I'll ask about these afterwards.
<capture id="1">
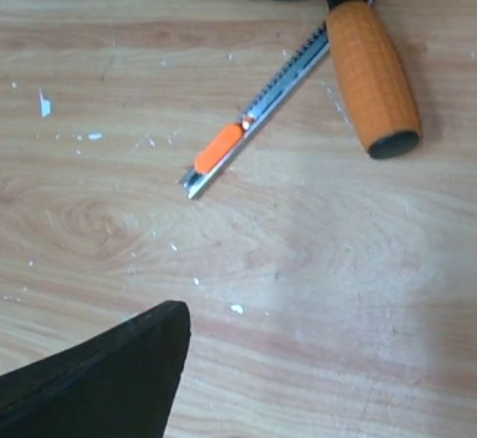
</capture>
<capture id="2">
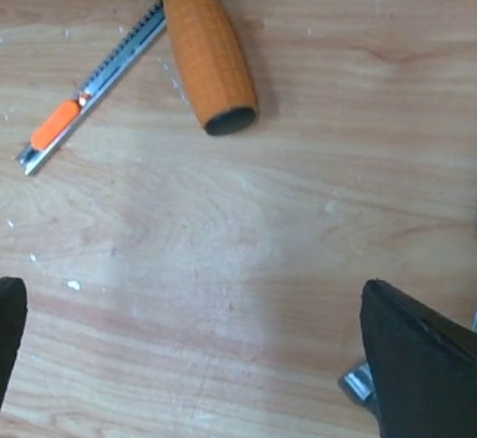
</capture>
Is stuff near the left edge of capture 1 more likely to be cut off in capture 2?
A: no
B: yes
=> B
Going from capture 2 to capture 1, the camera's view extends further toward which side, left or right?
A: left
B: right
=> A
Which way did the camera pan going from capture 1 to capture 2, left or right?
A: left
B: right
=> B
